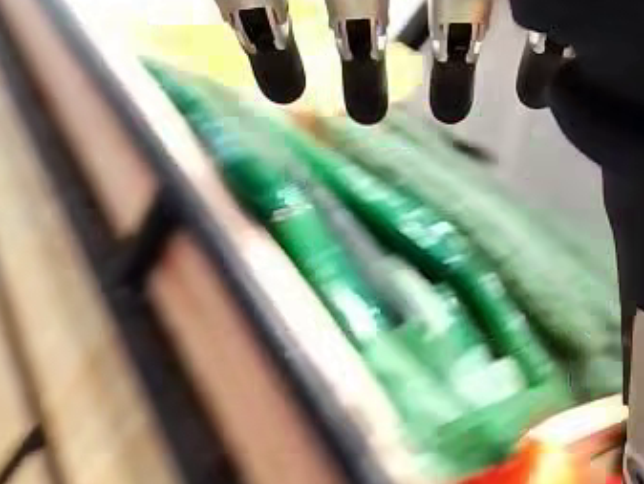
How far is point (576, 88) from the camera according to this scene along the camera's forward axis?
0.065 metres

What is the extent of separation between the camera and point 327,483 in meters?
0.190

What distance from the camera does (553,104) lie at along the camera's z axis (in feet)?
0.226

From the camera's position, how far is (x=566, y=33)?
0.058 metres
